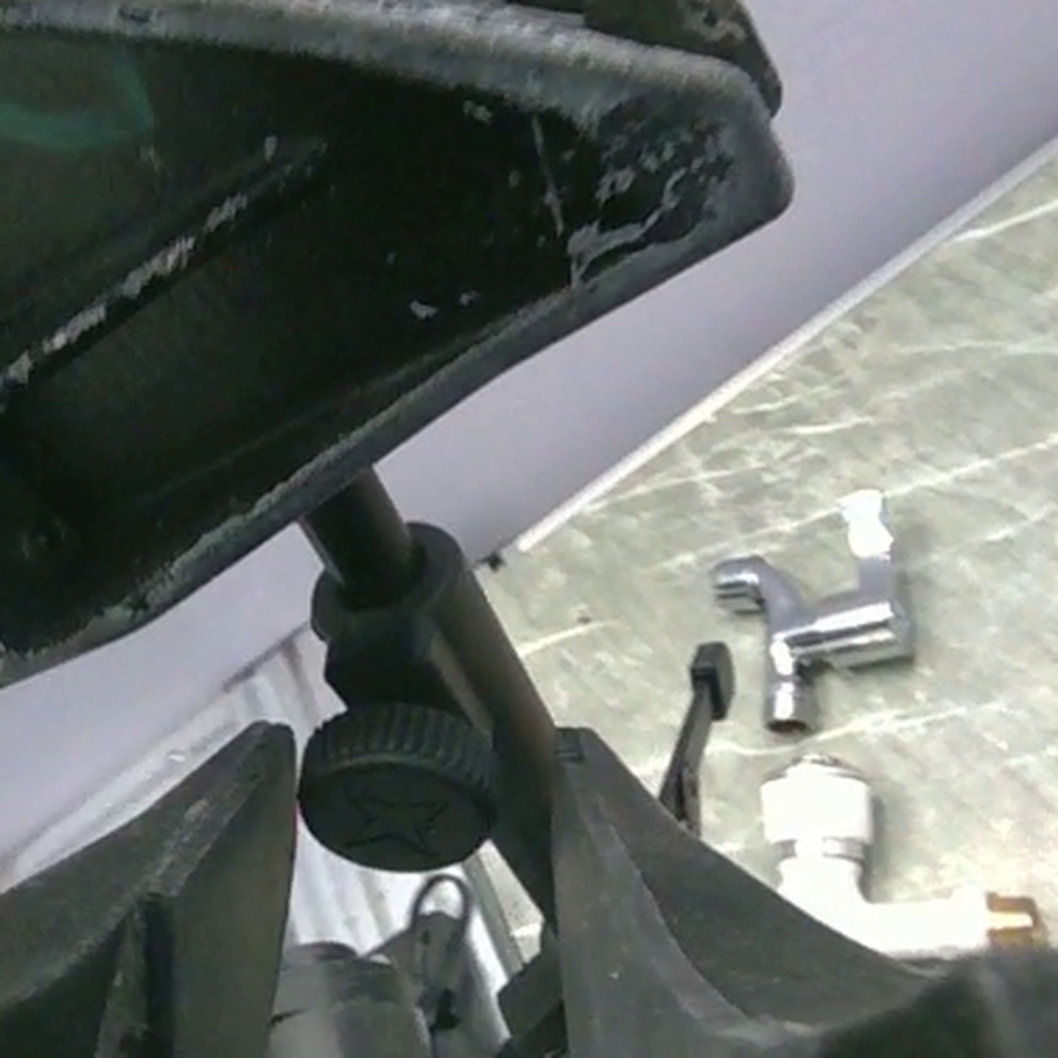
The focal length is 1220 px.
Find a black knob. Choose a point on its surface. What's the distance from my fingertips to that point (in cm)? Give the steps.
Where the fingertips would meet: at (417, 749), depth ≈ 14.9 cm
Black knob: at (396, 757), depth ≈ 13.1 cm
Ahead = object depth - fingertip depth = 13.1 - 14.9 = -1.8 cm
Right of the fingertips ≈ -0.2 cm
Down from the fingertips ≈ -0.1 cm
Total distance = √(ahead² + right² + down²) = √((-1.8)² + (-0.2)² + (-0.1)²) = 1.8 cm
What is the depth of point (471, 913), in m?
0.521
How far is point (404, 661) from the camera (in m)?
0.136
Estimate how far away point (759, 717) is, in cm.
50.0
